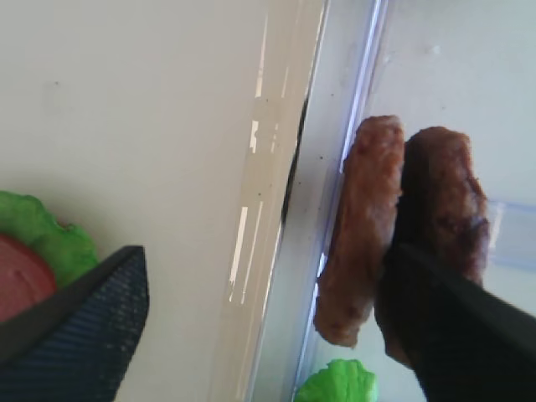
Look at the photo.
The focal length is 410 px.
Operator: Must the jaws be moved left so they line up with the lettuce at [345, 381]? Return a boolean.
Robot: false
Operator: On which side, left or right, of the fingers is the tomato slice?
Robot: left
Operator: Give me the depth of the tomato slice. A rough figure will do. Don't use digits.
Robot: twenty centimetres
